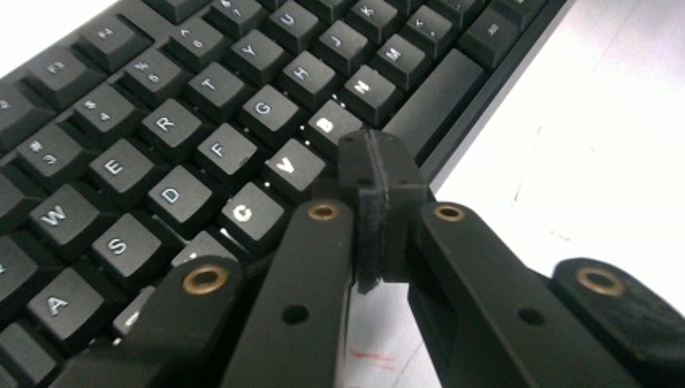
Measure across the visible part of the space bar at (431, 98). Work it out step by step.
True size: about 1.6 cm
Edge pixels: (418, 87), (453, 118)
Size in pixels = sqrt((453 - 418)^2 + (118 - 87)^2) = 47 px
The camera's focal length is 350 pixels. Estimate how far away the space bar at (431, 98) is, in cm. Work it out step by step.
Distance = focal length * true size / size in pixels = 350 * 1.6 / 47 = 11.9 cm
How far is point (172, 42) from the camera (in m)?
0.118
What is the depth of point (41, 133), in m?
0.102
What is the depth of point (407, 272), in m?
0.089
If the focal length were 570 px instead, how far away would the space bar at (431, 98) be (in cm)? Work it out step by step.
Distance = focal length * true size / size in pixels = 570 * 1.6 / 47 = 19.4 cm
